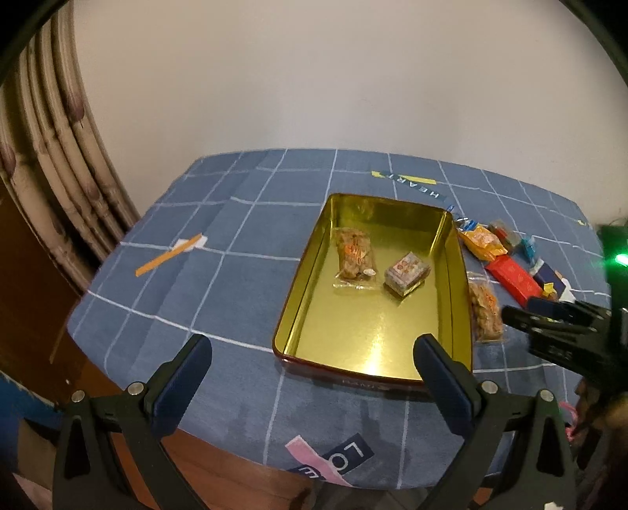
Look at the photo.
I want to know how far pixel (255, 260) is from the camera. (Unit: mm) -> Close to 325 mm.
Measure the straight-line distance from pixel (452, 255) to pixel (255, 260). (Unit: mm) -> Just about 260 mm.
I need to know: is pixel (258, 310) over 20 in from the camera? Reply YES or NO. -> NO
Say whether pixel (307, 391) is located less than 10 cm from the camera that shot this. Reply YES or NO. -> NO
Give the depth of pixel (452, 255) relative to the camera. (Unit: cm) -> Pixel (452, 255) sits about 26.9 cm away.
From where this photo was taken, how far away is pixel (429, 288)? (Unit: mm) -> Looks like 272 mm.
